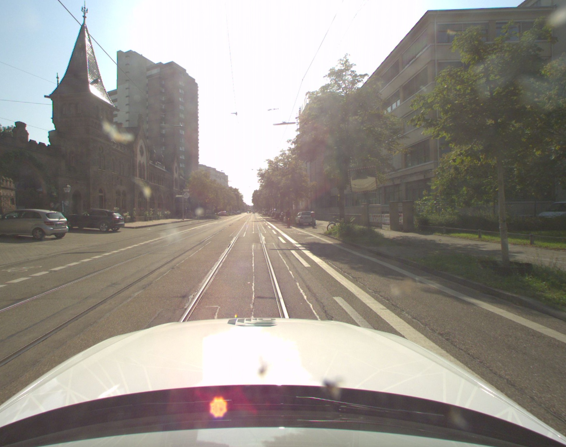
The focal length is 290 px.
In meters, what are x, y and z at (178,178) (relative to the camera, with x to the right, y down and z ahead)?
(-20.06, -8.49, 53.78)

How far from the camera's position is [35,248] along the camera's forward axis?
12.1m

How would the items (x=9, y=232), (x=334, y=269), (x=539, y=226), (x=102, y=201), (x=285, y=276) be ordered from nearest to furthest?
(x=285, y=276), (x=334, y=269), (x=9, y=232), (x=539, y=226), (x=102, y=201)

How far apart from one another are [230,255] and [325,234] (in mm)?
9807

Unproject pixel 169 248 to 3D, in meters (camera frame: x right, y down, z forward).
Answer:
(-4.74, 1.04, 11.81)

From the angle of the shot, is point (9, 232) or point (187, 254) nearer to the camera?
point (187, 254)

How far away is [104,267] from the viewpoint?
7.94 m

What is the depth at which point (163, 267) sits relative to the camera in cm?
800

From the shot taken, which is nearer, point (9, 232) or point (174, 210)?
point (9, 232)

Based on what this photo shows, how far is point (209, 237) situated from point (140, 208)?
2325 centimetres

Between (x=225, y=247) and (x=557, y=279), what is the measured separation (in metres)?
9.70

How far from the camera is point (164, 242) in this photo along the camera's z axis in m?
14.2

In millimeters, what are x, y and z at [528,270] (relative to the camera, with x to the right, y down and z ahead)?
(4886, 904, 6664)

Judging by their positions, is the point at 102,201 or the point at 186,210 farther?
the point at 186,210

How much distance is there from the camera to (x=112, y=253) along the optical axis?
34.8 feet

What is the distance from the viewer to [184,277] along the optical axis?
6705 mm

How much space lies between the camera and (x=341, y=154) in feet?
56.0

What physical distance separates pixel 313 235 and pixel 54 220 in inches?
588

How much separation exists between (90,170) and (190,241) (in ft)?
54.9

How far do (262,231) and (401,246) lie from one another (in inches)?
430

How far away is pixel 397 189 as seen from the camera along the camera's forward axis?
40.6m

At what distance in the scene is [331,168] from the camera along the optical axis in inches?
772

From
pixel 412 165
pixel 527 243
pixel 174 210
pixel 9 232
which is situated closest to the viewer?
pixel 527 243
